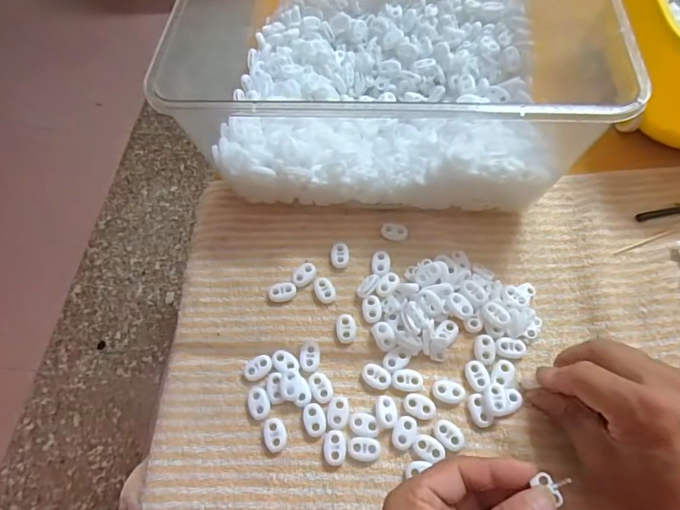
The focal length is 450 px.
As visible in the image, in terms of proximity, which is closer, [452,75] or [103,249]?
[452,75]

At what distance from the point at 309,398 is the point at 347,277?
102mm

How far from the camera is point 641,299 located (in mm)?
349

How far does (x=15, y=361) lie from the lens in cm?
123.8

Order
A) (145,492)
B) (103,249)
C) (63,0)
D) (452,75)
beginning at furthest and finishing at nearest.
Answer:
(63,0)
(103,249)
(452,75)
(145,492)

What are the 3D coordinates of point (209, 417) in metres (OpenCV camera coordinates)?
(-0.095, 0.118, 0.327)

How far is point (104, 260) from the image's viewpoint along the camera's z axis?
38.31 inches

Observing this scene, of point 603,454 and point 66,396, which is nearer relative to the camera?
point 603,454

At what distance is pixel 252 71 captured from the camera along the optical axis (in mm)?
422

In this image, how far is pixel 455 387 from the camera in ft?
1.058

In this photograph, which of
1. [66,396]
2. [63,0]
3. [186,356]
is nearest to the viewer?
[186,356]

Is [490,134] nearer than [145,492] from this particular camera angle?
No

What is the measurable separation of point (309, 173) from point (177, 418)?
0.207 metres

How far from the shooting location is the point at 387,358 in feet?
1.094

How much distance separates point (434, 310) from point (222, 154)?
205mm

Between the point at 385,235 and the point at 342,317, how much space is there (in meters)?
0.081

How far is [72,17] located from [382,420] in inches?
76.78

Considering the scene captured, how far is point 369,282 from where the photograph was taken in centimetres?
36.1

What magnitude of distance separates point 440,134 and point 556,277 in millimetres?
153

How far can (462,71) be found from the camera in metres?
0.412

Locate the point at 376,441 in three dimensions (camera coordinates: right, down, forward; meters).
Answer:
(0.025, 0.129, 0.310)

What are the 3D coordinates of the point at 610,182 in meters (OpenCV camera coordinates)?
(0.242, -0.065, 0.401)

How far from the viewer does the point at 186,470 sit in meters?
0.310
